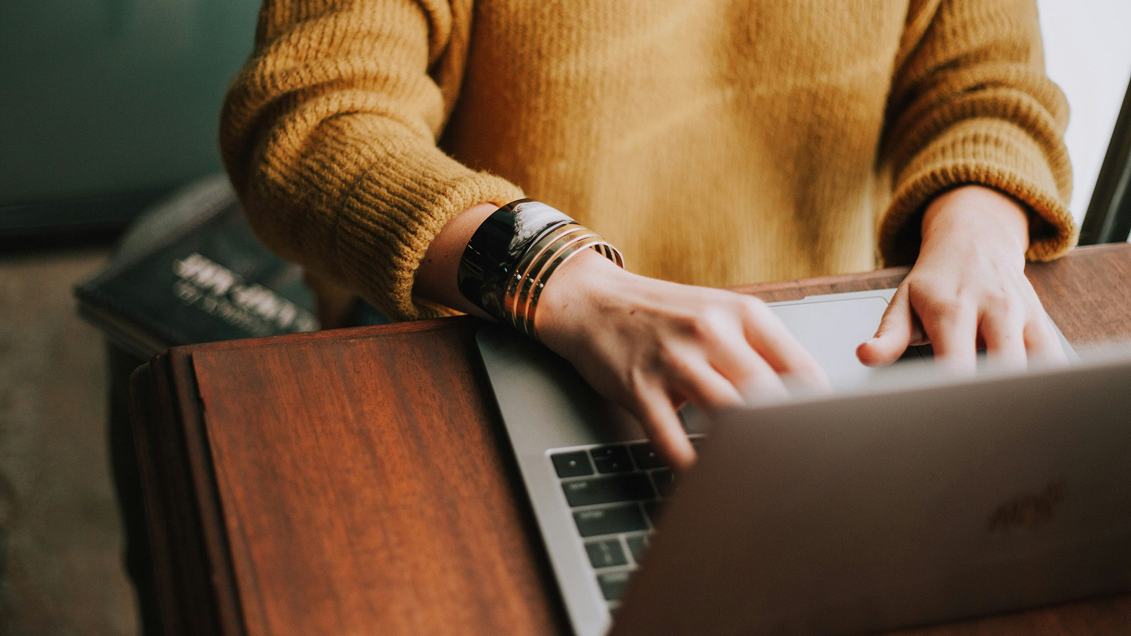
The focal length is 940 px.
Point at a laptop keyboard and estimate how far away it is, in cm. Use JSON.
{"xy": [613, 506], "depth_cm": 42.1}
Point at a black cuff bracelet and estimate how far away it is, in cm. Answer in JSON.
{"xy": [502, 250], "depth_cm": 50.8}
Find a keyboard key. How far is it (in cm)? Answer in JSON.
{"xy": [608, 490], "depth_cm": 42.6}
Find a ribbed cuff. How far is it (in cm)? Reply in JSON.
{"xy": [989, 170], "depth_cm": 60.7}
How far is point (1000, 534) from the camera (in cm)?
37.7
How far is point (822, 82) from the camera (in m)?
0.728
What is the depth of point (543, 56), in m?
0.656
